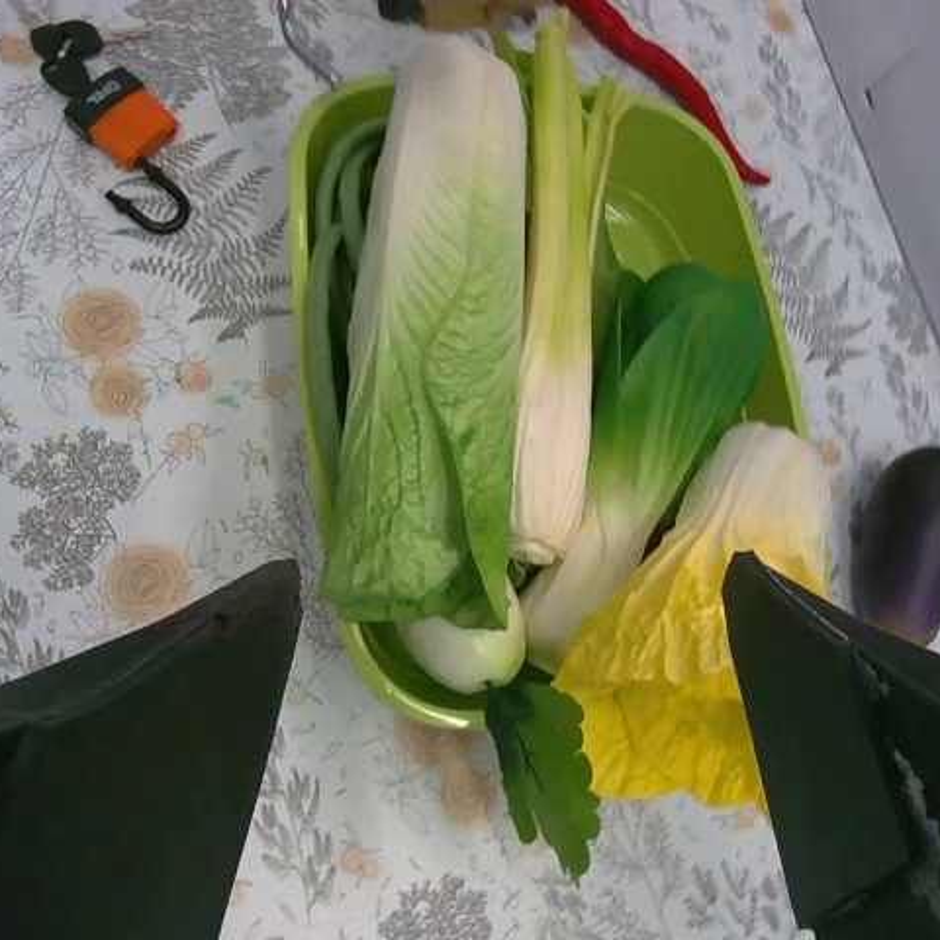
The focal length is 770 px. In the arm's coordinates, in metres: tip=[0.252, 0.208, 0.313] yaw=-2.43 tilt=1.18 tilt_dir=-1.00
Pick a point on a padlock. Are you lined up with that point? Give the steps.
Padlock: at (116, 112)
Spot straight below the gripper: (366, 648)
Offset right in the picture ≈ -0.150 m
Offset up in the picture ≈ 0.293 m
Picture right, in the arm's axes = (cos(yaw), sin(yaw)) = (cos(-2.43), sin(-2.43)) = (-0.757, -0.653)
Picture up, in the arm's axes = (-sin(yaw), cos(yaw)) = (0.653, -0.757)
Move = offset right × picture right + offset up × picture up = -0.150 × (-0.757, -0.653) + 0.293 × (0.653, -0.757) = (0.305, -0.124) m
Target = tip + move = (0.252, 0.208) + (0.305, -0.124) = (0.557, 0.084) m
Distance to move = √(0.305² + (-0.124)²) = 0.329 m
Lined up (within 0.02 m)? 0.329 ≥ 0.02, so no
